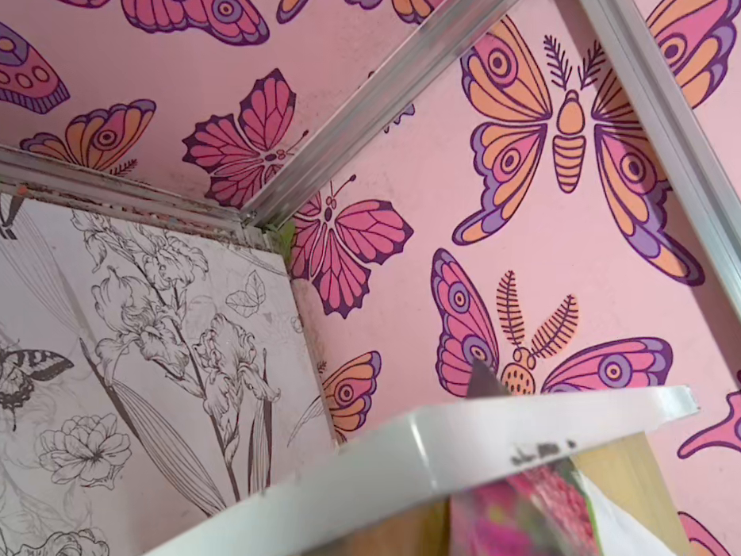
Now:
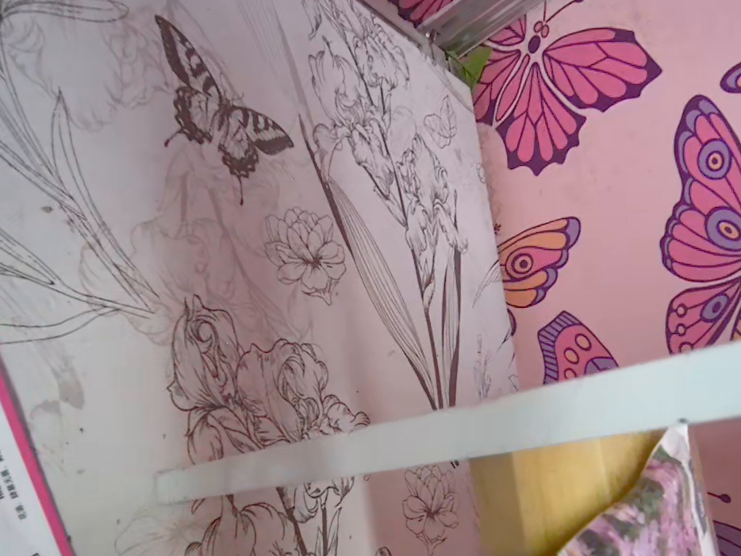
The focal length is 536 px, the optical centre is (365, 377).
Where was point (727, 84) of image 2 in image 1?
[456, 239]
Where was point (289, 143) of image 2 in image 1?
[68, 365]
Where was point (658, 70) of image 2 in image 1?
[411, 230]
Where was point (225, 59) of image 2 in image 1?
[1, 317]
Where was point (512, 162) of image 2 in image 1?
[327, 309]
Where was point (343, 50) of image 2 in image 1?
[131, 270]
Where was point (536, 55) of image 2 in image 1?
[331, 223]
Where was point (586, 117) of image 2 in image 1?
[371, 270]
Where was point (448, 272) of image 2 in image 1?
[256, 423]
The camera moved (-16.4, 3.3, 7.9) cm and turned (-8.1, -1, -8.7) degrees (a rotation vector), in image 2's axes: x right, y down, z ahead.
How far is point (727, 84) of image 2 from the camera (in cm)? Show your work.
Match in image 1: (456, 239)
Lens distortion: small, but non-square pixels can throw off triangulation
Estimated depth ~ 42.3 cm
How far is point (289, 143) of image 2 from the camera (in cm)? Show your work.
Match in image 1: (68, 365)
Lens distortion: small, but non-square pixels can throw off triangulation
Estimated depth ~ 32.5 cm
